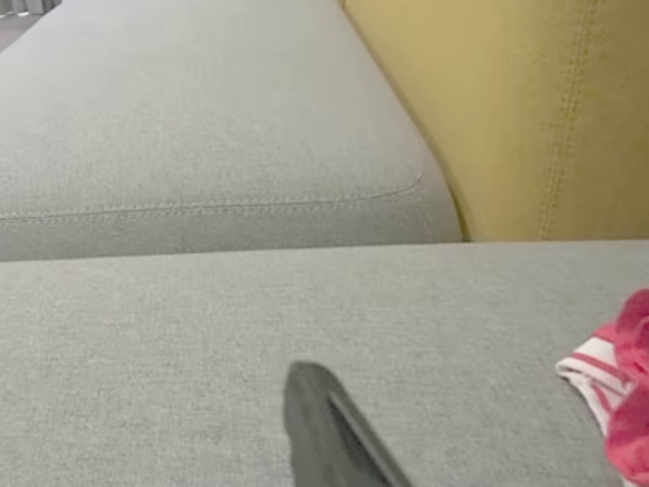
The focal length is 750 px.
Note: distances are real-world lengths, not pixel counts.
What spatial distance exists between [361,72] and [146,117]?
0.289m

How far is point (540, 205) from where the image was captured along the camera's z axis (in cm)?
59.0

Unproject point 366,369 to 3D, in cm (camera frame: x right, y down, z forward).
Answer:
(1.6, 5.2, 31.8)

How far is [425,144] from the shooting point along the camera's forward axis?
0.728 metres

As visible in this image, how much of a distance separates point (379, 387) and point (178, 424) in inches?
3.20

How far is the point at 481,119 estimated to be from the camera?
642 millimetres

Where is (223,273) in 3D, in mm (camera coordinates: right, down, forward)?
(-54, 16, 409)

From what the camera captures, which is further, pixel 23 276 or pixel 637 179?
pixel 637 179

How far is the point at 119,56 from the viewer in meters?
0.903

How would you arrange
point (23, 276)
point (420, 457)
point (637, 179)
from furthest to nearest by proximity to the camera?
point (637, 179) → point (23, 276) → point (420, 457)

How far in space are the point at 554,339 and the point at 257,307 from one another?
128mm

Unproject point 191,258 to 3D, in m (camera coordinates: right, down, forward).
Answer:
(-0.075, 0.008, 0.428)

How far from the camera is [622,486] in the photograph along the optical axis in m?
0.265

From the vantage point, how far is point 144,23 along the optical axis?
1.095 metres

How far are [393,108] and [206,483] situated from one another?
581mm

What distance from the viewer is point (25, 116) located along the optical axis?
71.0 cm

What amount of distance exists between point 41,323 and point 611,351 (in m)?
0.244

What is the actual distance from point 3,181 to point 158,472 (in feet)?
1.444

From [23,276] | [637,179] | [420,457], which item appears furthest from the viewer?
[637,179]

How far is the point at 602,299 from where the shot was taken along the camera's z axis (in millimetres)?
387

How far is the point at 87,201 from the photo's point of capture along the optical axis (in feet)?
1.962
